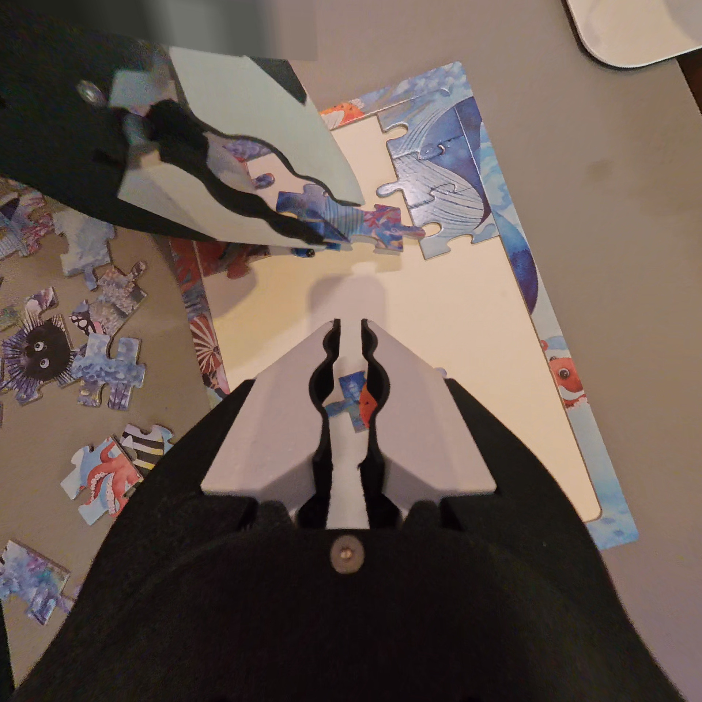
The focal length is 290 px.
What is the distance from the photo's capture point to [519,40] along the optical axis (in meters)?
0.188

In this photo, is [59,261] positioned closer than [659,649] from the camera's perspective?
No

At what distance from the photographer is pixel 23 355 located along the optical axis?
0.202 metres

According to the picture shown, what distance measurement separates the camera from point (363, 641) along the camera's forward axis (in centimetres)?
4.1

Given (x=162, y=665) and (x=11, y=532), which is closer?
(x=162, y=665)

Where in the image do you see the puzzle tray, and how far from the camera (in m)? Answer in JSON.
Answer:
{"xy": [437, 342], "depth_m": 0.179}

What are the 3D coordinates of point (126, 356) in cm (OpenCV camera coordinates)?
(-14.9, 0.4, 19.5)

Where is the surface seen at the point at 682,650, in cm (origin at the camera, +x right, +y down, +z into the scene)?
(17.4, 15.7, 15.4)

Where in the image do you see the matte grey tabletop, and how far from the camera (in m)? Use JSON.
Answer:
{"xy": [626, 265], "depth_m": 0.172}

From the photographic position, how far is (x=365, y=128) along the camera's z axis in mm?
193

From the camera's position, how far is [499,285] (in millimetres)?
178

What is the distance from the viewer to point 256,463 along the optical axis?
2.69 inches

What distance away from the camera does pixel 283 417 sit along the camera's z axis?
80 mm

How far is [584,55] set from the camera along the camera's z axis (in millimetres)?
183

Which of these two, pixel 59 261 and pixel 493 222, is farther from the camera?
pixel 59 261

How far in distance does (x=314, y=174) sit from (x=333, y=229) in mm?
58

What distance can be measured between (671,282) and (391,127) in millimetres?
191

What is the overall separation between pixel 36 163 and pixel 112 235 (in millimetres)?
123

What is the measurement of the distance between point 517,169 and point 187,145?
7.22 inches
